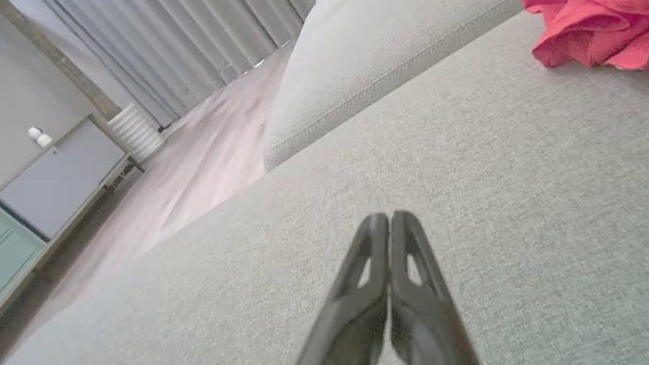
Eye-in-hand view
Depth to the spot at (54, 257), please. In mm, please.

The depth is 2714 millimetres.

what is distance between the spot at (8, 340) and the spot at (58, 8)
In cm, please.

approx 280.7 centimetres

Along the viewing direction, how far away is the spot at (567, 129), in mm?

Close to 231 millimetres.

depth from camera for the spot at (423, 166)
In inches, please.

I'd say 11.5 inches.

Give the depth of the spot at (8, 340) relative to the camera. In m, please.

The depth is 2.184 metres.

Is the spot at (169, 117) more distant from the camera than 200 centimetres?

yes

